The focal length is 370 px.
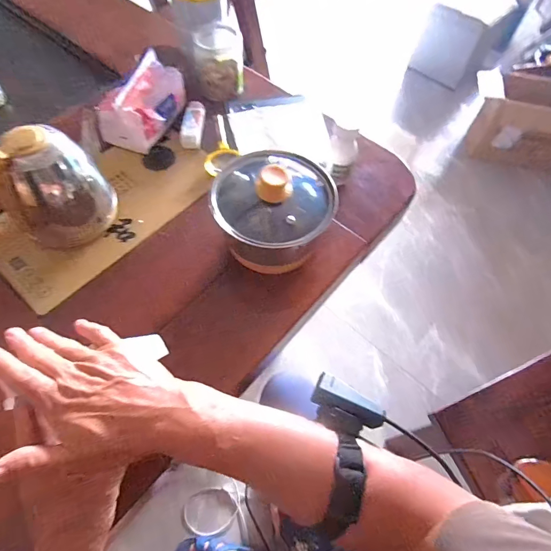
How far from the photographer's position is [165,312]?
0.492 meters

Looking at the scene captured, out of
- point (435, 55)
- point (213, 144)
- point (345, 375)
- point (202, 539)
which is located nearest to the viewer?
point (213, 144)

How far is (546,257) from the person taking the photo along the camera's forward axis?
158.3 cm

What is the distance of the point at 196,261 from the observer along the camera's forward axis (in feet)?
1.763

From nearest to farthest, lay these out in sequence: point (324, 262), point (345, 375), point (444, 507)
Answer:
point (444, 507), point (324, 262), point (345, 375)

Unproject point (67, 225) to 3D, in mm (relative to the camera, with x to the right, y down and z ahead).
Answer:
(-295, -70, 526)

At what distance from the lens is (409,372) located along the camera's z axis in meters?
1.179

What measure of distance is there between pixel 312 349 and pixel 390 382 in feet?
0.863

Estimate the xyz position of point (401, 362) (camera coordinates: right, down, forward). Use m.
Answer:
(0.402, 0.279, 1.191)

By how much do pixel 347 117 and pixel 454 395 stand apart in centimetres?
159.3

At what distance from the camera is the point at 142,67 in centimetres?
61.2

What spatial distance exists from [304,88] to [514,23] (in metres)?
1.130

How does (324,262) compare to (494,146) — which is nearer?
(324,262)

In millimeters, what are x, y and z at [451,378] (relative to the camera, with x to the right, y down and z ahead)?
(557, 325, 1178)

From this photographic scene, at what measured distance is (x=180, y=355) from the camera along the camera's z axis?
0.476 meters

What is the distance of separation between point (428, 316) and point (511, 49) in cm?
176.8

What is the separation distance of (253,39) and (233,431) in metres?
1.284

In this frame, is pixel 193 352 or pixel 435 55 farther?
pixel 435 55

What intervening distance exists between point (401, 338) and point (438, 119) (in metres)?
1.297

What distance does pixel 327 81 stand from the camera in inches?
81.20

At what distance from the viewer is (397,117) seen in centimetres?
202.1

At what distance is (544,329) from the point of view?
1.399 metres

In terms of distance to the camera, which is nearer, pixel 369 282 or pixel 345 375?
pixel 345 375
